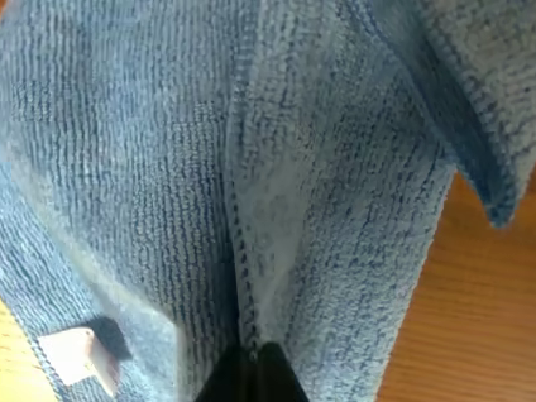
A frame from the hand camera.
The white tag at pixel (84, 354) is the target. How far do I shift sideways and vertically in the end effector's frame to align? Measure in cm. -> left: 6.0 and down: 3.2
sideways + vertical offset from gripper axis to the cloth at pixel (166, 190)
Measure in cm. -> left: 2.7 and up: 2.6
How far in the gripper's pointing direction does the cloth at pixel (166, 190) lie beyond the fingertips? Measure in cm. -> 5.3
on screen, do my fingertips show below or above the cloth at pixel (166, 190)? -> below
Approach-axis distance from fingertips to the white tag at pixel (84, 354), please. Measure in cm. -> 4.2
